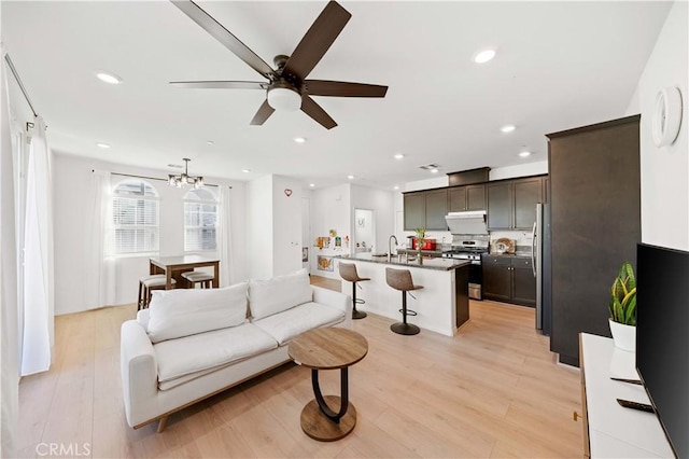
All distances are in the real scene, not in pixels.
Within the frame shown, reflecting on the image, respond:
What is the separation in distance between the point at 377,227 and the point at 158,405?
6245 millimetres

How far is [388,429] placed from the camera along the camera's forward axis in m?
1.78

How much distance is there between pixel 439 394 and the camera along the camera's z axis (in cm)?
213

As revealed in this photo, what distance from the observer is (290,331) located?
93.7 inches

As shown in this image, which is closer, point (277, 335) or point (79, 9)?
point (79, 9)

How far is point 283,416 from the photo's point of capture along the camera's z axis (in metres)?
1.89

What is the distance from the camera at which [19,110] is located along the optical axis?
2260mm

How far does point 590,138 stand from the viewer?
2330 millimetres

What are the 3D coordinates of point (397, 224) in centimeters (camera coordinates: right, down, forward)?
(167, -15, 794)

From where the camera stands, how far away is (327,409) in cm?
183

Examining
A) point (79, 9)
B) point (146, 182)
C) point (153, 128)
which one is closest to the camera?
point (79, 9)

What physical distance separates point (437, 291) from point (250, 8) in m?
3.41

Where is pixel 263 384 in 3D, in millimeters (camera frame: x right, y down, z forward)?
(-737, 1401, 2295)

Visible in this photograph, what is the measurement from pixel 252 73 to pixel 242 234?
4.95 meters

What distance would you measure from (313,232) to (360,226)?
4.68 ft

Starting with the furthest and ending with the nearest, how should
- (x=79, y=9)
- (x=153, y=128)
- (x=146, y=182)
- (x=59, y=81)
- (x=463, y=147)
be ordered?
(x=146, y=182) > (x=463, y=147) > (x=153, y=128) > (x=59, y=81) > (x=79, y=9)

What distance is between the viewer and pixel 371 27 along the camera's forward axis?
60.2 inches

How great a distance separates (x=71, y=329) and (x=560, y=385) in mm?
5923

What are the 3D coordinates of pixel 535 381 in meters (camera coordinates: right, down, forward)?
(1.74, 1.39, 2.30)

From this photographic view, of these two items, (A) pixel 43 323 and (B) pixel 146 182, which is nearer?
(A) pixel 43 323

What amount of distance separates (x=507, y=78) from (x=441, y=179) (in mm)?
4150

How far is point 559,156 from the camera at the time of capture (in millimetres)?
2486

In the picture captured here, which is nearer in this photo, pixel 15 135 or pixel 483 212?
pixel 15 135
